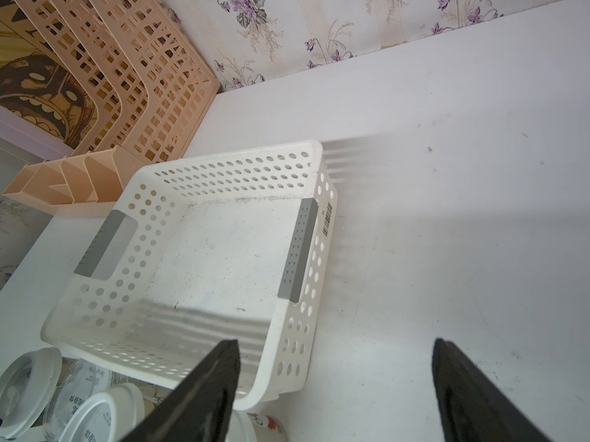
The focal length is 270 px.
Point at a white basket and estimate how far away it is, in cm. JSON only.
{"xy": [182, 280], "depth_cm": 35.5}
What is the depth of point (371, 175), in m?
0.324
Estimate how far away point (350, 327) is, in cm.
24.6
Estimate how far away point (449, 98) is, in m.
0.339
